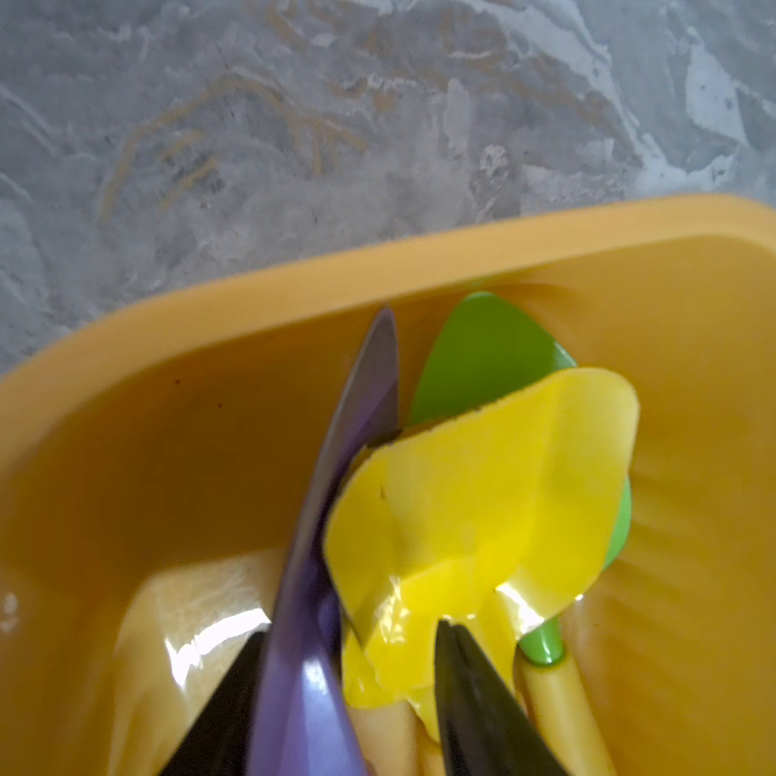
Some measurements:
[request] For alignment with the yellow handle at (565, 723), how should the TCP move sideways and vertically in the tool frame?
[reply] Right by 6.1 cm, then down by 5.0 cm
[request] How much farther forward along the gripper's pointing direction is the yellow handle at (565, 723) than the fingertips?
[reply] 1.1 cm
